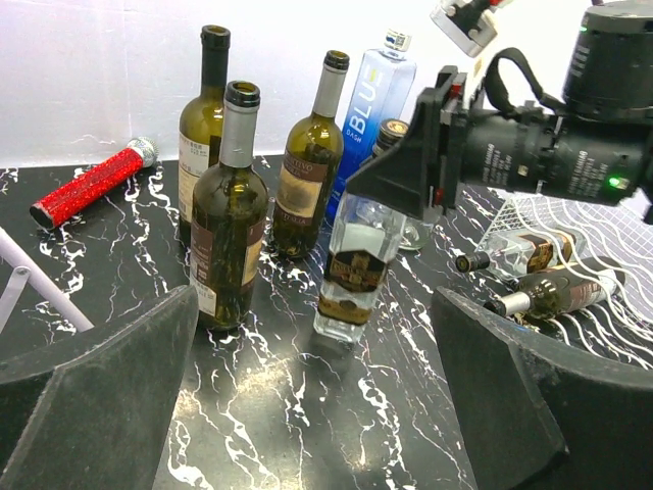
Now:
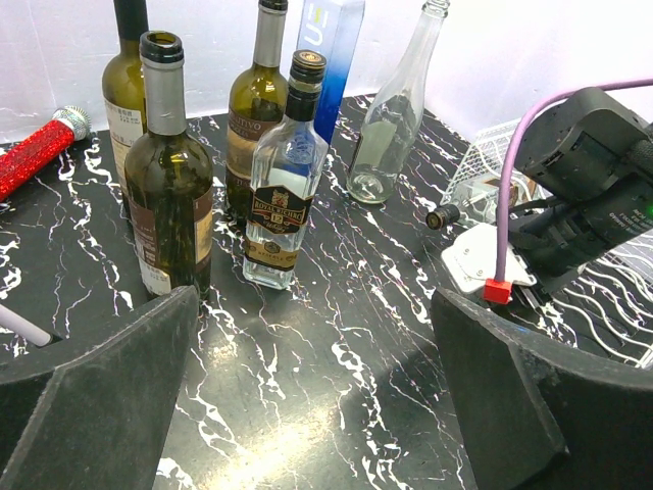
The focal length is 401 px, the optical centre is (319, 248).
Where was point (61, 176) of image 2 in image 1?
[127, 197]
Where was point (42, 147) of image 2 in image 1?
[115, 170]
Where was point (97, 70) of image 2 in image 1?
[171, 109]
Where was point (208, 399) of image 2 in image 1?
[237, 416]
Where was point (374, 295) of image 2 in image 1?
[404, 337]
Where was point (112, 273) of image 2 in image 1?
[162, 288]
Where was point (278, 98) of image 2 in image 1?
[330, 144]
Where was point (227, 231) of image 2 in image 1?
[268, 261]
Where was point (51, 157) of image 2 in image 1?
[121, 180]
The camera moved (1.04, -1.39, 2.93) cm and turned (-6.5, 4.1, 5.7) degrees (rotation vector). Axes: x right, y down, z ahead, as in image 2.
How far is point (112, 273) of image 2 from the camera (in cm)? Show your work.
Match in image 1: (162, 288)
Lens distortion: small
With the camera's turn undone = (162, 288) rotated by (6.5, -4.1, -5.7) degrees = (132, 260)
Parallax in x = 132 - 112 = 20 px
Pixels from centre = 132 - 319 = -187 px
Depth = (focal length * move right - pixels from centre * move ahead) / parallax = (401 * 1.04 - (-187) * 2.93) / 20 = (417.04 - (-547.91)) / 20 = 964.95 / 20 = 48.2 cm
